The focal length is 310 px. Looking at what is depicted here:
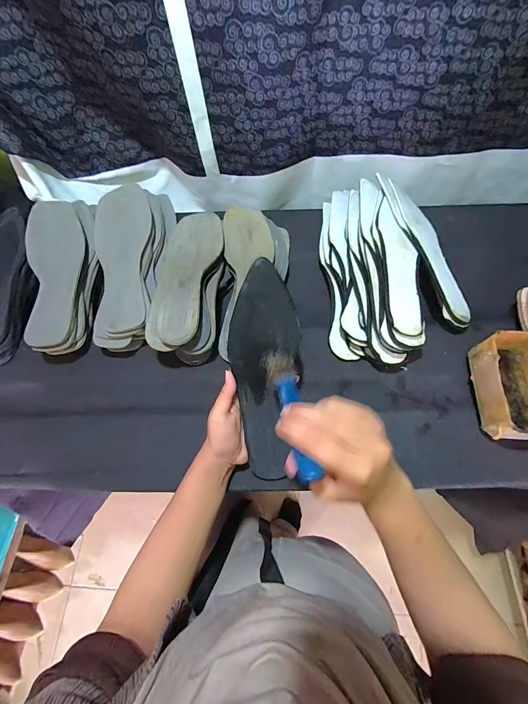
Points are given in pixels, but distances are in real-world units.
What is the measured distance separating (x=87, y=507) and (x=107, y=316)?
0.674 meters

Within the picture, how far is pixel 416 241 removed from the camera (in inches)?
18.72

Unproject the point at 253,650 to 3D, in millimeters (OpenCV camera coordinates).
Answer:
(-7, 213, 220)

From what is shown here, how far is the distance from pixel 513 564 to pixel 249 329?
3.787 feet

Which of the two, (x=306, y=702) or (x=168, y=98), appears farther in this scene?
(x=168, y=98)

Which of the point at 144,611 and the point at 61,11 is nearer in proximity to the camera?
the point at 144,611

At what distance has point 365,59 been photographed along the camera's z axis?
52.4cm

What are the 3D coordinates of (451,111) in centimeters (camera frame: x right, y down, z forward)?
(35.6, -45.6, 58.5)

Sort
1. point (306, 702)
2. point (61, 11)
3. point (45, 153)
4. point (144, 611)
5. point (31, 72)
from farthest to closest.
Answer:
point (45, 153)
point (31, 72)
point (61, 11)
point (144, 611)
point (306, 702)

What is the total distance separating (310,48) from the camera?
496mm

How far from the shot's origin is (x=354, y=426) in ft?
0.735

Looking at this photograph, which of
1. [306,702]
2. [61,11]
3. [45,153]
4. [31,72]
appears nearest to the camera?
[306,702]

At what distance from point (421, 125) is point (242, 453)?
700 mm

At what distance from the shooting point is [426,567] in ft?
0.889

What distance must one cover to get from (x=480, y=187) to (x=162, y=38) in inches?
28.94

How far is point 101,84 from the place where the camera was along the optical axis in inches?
21.19

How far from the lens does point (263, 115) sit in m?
0.557

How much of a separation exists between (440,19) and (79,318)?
2.337ft

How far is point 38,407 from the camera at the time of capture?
18.27 inches

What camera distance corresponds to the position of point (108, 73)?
1.666ft

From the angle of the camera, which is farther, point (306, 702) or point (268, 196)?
point (268, 196)

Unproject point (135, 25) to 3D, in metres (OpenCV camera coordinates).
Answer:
(-0.188, -0.475, 0.450)

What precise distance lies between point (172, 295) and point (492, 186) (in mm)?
810
